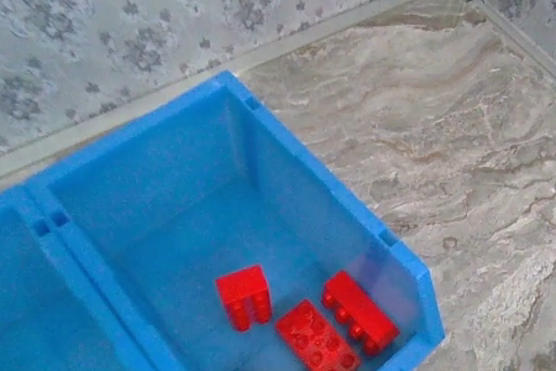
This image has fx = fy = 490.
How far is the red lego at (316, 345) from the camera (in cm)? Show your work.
Real size ≈ 3.2 cm
Edges: (301, 359), (335, 330)
Size in pixels = sqrt((335 - 301)^2 + (359 - 330)^2) = 45 px
Depth = focal length * real size / size in pixels = 490 * 3.2 / 45 = 34.8 cm
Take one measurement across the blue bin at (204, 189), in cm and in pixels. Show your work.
Real size ≈ 15.1 cm
Edges: (142, 348), (375, 218)
Size in pixels = sqrt((375 - 142)^2 + (348 - 218)^2) = 267 px
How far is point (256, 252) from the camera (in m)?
0.40
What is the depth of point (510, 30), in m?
0.58
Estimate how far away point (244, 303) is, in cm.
32.6
